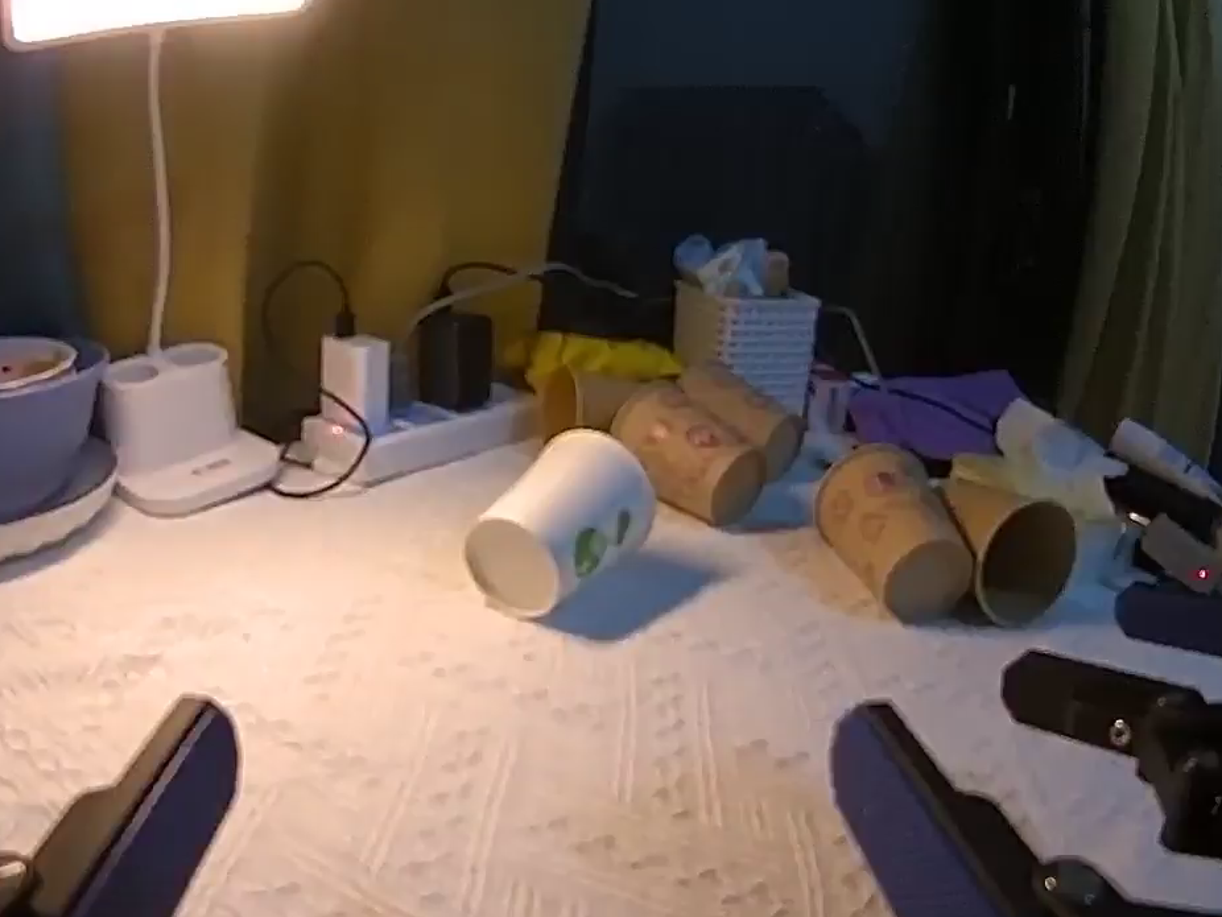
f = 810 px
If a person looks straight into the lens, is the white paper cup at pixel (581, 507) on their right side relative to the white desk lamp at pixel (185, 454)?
No

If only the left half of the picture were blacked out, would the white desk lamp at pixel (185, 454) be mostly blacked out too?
Yes

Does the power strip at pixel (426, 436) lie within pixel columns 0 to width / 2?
Yes

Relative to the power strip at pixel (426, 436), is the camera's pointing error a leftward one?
No

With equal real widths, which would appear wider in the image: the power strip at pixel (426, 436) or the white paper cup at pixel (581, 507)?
The white paper cup

